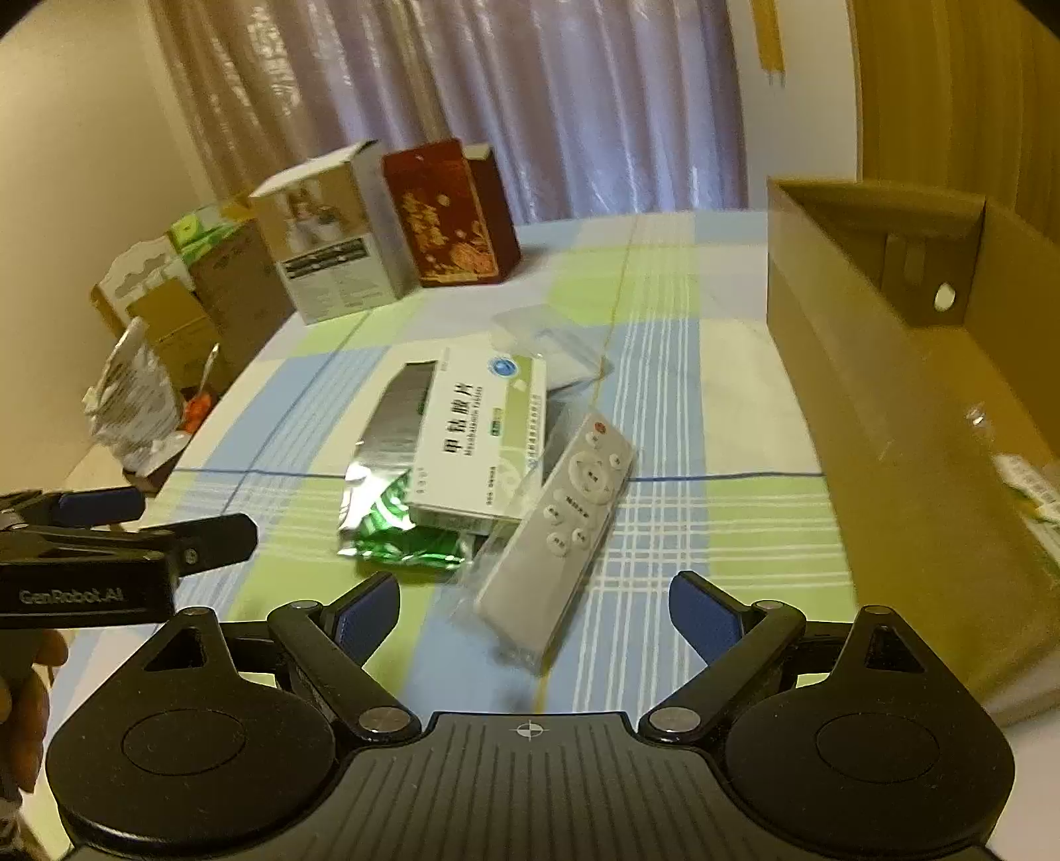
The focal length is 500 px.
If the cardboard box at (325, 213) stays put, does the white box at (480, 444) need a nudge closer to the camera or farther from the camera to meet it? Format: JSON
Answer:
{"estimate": "farther"}
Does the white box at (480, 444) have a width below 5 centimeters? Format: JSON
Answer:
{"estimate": false}
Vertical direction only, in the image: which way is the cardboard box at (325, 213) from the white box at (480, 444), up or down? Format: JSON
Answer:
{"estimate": "up"}
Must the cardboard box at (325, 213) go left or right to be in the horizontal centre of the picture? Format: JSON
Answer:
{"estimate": "right"}
